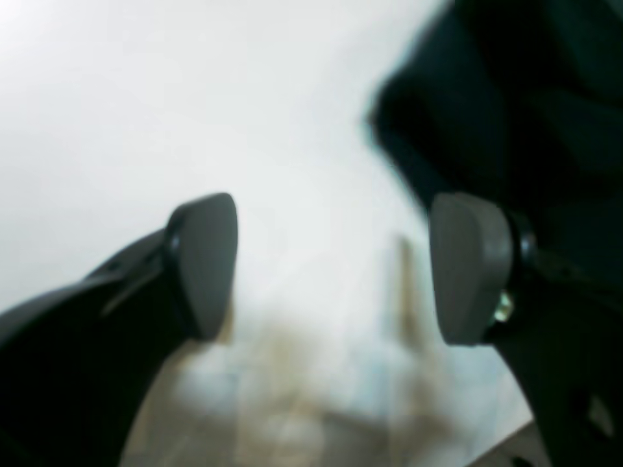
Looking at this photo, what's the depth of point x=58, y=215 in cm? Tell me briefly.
About 9.5 cm from the camera.
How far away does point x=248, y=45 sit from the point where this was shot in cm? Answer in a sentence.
It's roughly 10.8 cm from the lens.
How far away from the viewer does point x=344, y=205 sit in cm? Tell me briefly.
Roughly 12.9 cm from the viewpoint.
